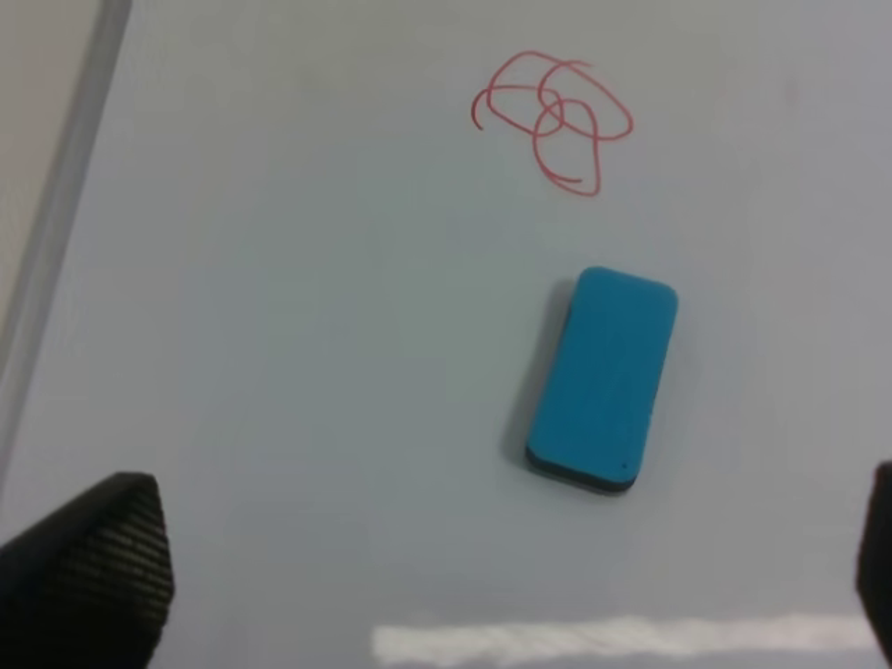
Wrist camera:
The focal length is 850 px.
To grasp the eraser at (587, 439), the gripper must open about 5 cm.
